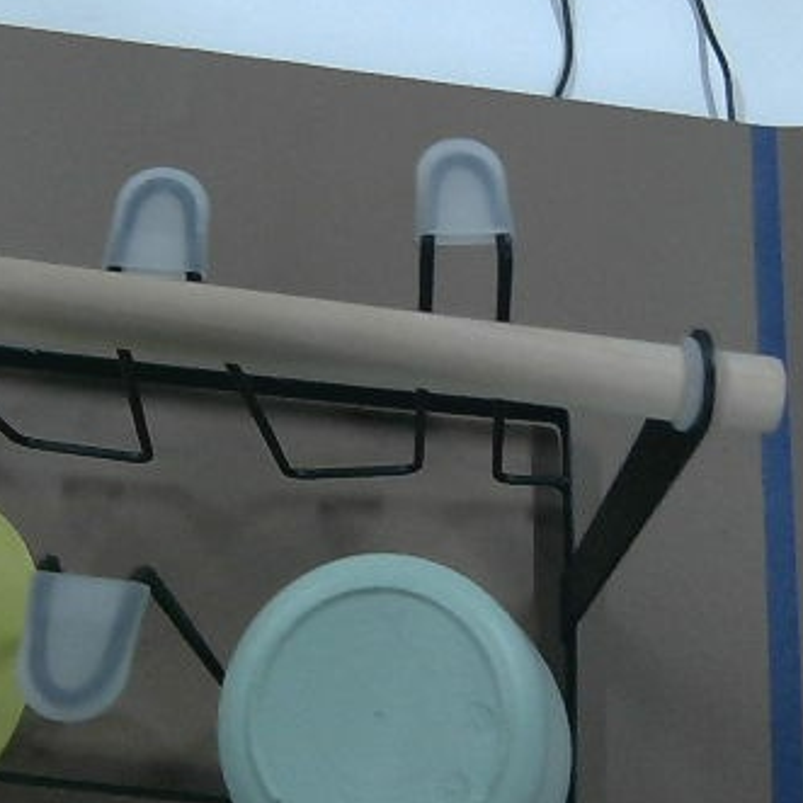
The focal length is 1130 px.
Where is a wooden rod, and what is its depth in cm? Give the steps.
Position in the image: (204, 326)
Edges: (159, 357), (169, 283)
Size in the image = sqrt((169 - 159)^2 + (357 - 283)^2) = 75 px
True size ≈ 1.4 cm
Depth = focal length * true size / size in the image = 1130 * 1.4 / 75 = 21.1 cm
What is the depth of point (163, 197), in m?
0.24
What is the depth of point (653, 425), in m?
0.22
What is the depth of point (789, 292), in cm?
42.0
